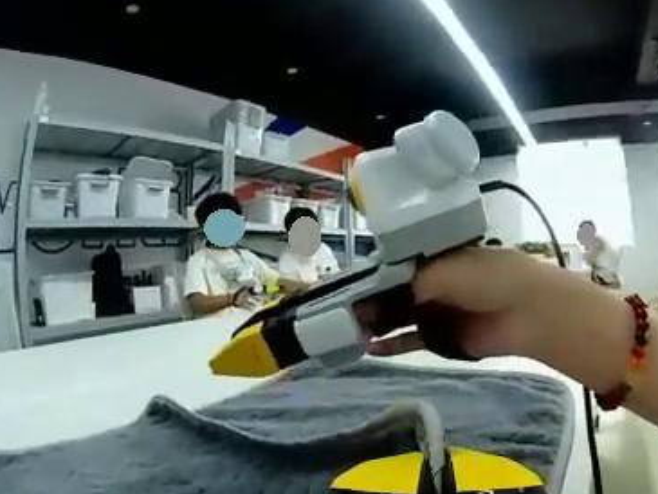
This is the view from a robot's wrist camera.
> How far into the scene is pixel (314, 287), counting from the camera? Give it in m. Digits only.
0.26
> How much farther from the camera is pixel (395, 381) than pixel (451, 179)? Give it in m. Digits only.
0.20
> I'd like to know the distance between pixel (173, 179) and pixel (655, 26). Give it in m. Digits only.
4.27
